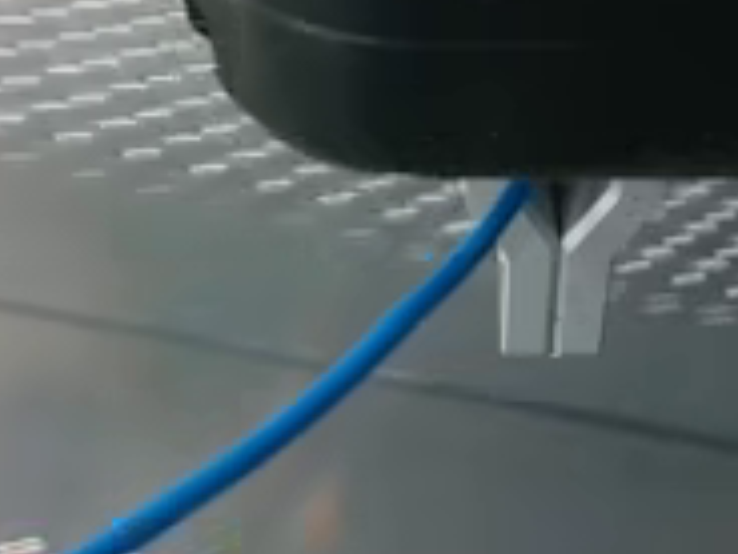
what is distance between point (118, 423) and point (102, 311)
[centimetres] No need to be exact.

The distance is about 4 centimetres.

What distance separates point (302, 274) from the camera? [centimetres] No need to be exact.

Looks like 35 centimetres.

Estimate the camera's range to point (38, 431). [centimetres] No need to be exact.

The depth is 28 centimetres.

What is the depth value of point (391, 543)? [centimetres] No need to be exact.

About 29 centimetres from the camera.

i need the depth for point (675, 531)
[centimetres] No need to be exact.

Close to 31 centimetres.

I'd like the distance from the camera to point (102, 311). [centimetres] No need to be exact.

Point (102, 311) sits about 32 centimetres away.

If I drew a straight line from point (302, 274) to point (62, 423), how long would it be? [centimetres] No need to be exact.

~9 centimetres

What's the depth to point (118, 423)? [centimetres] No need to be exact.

Point (118, 423) sits about 29 centimetres away.

